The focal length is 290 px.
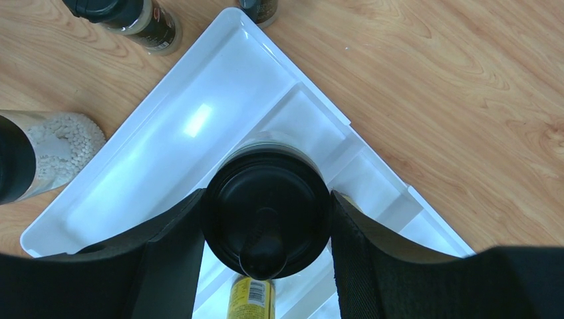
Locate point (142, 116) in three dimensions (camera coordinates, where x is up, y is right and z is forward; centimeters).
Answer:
(3.6, -11.8, 24.7)

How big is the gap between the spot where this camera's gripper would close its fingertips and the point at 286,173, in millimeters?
27

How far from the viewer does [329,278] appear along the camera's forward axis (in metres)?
0.29

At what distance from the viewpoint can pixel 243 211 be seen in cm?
12.9

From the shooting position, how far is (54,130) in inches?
8.34

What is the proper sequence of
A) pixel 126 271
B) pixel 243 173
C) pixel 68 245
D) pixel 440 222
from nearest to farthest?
pixel 126 271, pixel 243 173, pixel 440 222, pixel 68 245

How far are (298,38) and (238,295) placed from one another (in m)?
0.24

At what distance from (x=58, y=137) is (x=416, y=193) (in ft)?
0.96

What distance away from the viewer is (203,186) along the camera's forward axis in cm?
27.7

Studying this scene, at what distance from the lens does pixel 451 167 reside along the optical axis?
28.8cm

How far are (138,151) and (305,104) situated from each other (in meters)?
0.17

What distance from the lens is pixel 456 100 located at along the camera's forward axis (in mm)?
278

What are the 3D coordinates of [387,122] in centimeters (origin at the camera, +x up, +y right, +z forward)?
(3.4, 10.5, 27.9)

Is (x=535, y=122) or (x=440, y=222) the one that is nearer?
(x=440, y=222)

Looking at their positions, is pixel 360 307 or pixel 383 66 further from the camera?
pixel 383 66

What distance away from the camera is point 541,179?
293 mm

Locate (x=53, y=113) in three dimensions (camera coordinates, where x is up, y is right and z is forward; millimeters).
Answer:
(36, -183, 230)

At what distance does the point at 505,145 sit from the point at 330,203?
258 millimetres

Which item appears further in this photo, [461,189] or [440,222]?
[461,189]

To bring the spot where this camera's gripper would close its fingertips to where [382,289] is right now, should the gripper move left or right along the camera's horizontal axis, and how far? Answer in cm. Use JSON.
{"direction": "right", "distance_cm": 2.9}

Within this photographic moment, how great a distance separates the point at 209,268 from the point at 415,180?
0.744ft

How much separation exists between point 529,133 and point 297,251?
0.29m

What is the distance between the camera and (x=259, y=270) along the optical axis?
99mm

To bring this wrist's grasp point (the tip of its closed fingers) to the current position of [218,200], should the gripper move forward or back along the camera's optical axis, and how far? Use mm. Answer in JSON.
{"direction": "back", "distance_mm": 20}

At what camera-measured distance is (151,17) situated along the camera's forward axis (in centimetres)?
19.7

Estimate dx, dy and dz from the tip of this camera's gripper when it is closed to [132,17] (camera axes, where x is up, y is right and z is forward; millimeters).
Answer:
(107, -86, 28)

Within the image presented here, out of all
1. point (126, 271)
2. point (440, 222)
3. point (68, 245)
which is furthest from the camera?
point (68, 245)
